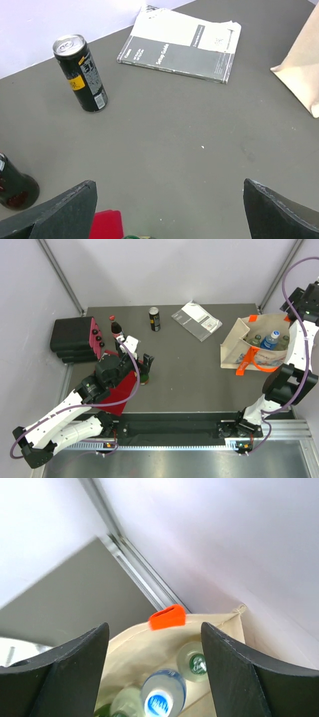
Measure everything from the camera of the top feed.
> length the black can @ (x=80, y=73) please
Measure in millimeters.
146 mm
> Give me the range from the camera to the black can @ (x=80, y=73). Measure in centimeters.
44.2 cm
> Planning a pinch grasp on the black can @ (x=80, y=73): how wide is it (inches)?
2.1 in
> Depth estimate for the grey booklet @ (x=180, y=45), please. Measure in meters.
0.612 m
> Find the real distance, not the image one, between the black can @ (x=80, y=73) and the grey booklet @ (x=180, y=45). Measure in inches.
10.8 in
